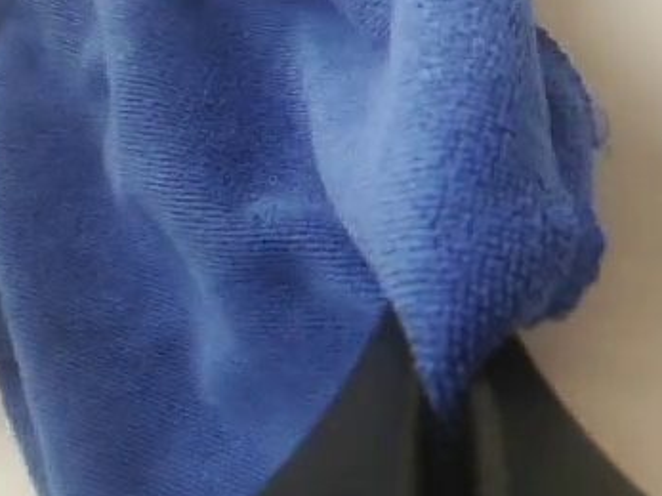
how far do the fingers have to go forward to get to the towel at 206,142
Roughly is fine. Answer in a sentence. The along-axis distance from the fingertips to the towel at 206,142 works out to 6 centimeters.
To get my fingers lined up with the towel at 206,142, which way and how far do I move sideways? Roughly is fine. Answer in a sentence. Compared with the fingertips, the towel at 206,142 sits off to the side by 4 centimeters left.
